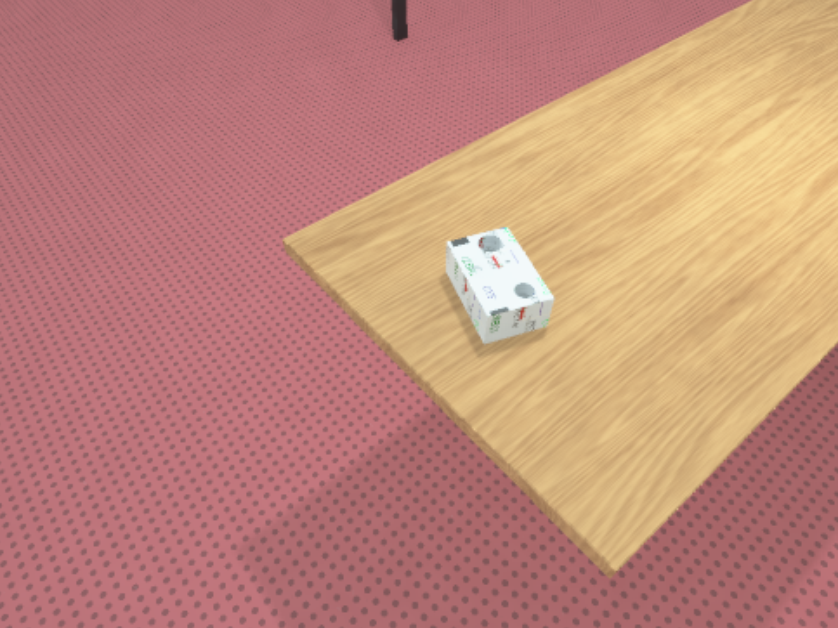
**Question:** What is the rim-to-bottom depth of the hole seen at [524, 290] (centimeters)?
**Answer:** 1.9

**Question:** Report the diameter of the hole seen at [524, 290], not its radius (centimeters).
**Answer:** 2.7

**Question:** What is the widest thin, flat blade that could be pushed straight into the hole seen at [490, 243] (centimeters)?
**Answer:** 3.5

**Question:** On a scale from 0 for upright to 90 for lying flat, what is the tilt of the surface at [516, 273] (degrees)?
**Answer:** 90

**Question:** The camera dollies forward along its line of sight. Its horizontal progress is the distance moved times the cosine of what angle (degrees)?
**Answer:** 49

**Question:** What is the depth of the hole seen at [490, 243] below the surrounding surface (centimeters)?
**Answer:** 2.8

